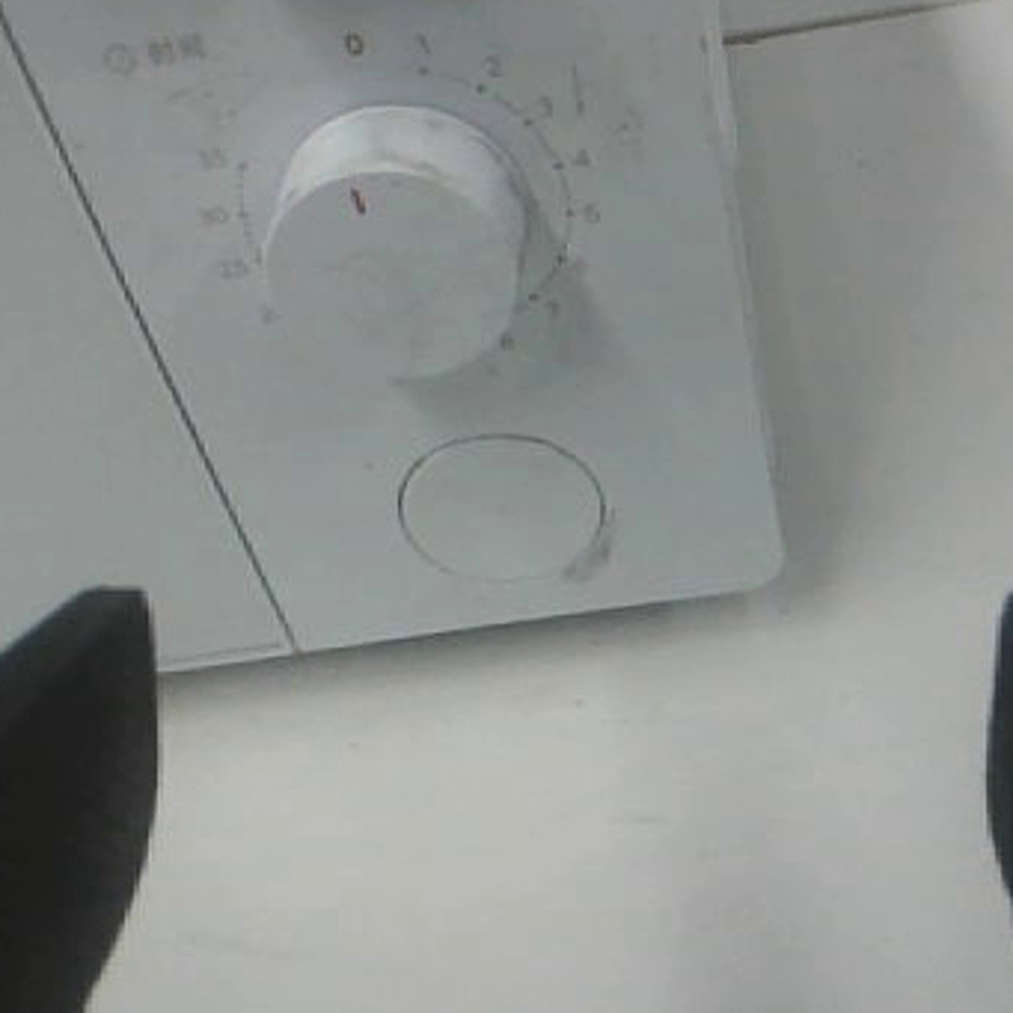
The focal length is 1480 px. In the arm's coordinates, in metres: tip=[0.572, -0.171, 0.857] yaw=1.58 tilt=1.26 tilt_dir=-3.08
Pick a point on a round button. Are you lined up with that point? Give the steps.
Round button: at (500, 509)
Going straight down, the gripper lands: below the picture
Offset right in the picture ≈ -0.025 m
Offset up in the picture ≈ 0.103 m
Picture right, in the arm's axes = (cos(yaw), sin(yaw)) = (cos(1.58), sin(1.58)) = (-0.009, 1.000)
Picture up, in the arm's axes = (-sin(yaw), cos(yaw)) = (-1.000, -0.009)
Move = offset right * picture right + offset up * picture up = -0.025 * (-0.009, 1.000) + 0.103 * (-1.000, -0.009) = (-0.103, -0.026) m
Goal = tip + move = (0.572, -0.171) + (-0.103, -0.026) = (0.469, -0.197) m
Distance to move = sqrt((-0.103)^2 + (-0.026)^2) = 0.106 m
Lined up (within 0.02 m)? 0.106 >= 0.02, so no
